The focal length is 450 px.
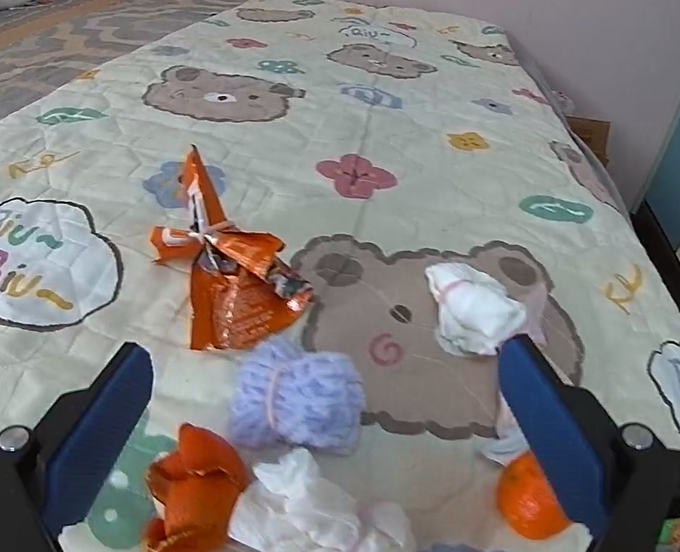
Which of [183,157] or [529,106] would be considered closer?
[183,157]

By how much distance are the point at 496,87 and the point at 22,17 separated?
1.485 m

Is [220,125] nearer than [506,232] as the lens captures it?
No

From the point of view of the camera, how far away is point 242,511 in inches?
6.90

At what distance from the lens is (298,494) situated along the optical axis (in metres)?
0.176

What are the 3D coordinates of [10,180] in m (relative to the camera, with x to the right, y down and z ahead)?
(-0.335, -0.086, 0.355)

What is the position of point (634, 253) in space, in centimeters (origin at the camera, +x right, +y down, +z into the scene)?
(33.8, -1.5, 43.1)

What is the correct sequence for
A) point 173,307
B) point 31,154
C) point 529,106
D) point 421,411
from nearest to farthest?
1. point 421,411
2. point 173,307
3. point 31,154
4. point 529,106

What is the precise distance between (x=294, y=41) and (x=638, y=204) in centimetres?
150.4

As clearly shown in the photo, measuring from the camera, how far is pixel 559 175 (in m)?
0.539

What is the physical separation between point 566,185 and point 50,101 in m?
0.730

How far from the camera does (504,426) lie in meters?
0.257

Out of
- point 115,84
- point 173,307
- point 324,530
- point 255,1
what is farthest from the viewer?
point 255,1

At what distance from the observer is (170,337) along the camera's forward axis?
0.892ft

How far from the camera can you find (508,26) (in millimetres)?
1269

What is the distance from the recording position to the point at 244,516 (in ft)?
0.571

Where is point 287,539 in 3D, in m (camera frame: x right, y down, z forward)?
(-0.021, 0.116, 0.169)

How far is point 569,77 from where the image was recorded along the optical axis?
131.7 centimetres

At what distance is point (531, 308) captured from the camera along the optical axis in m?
0.320

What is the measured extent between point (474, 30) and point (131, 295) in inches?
52.00

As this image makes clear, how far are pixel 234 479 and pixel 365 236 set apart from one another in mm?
244

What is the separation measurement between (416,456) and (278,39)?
0.921 metres
